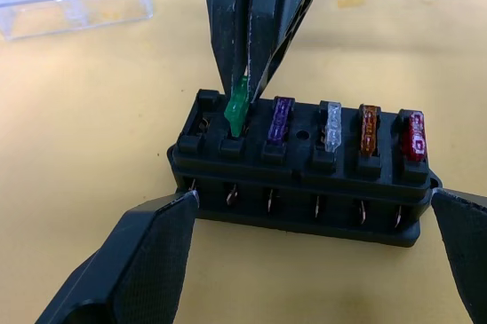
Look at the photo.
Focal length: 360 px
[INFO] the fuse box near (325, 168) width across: 5 centimeters
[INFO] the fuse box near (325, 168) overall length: 10 centimeters
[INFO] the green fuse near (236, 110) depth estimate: 12 centimeters
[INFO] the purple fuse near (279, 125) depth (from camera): 12 centimeters
